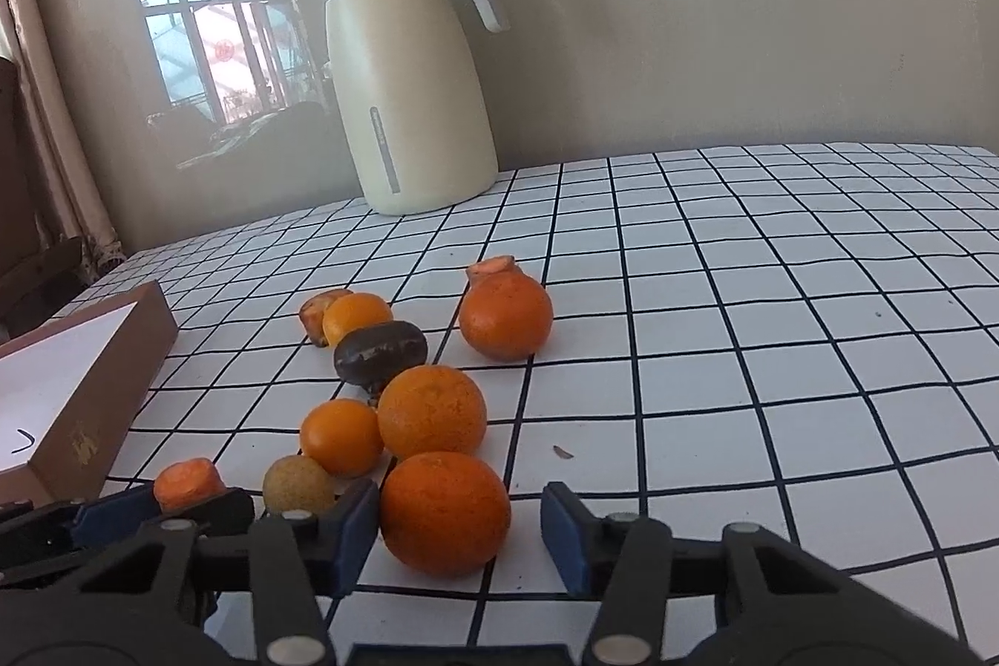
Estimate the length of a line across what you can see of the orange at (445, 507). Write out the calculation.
Actual size ≈ 3.6 cm
Edge pixels: (438, 576), (451, 452)
Size in the image = √((451 - 438)² + (576 - 452)²) = 125 px
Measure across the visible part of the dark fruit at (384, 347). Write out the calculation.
Actual size ≈ 4.0 cm
Edge pixels: (342, 379), (415, 326)
Size in the image = √((415 - 342)² + (379 - 326)²) = 90 px
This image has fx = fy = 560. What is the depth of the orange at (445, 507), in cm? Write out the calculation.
Depth = focal length · actual size / size in the image = 560 · 3.6 / 125 = 16.1 cm
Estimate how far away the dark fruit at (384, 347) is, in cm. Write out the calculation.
Depth = focal length · actual size / size in the image = 560 · 4.0 / 90 = 24.9 cm
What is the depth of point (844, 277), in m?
0.244
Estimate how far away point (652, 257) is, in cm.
31.2
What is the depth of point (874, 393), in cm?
17.3
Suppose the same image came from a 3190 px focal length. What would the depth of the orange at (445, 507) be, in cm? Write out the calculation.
Depth = focal length · actual size / size in the image = 3190 · 3.6 / 125 = 91.9 cm
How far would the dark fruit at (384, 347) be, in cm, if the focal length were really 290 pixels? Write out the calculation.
Depth = focal length · actual size / size in the image = 290 · 4.0 / 90 = 12.9 cm
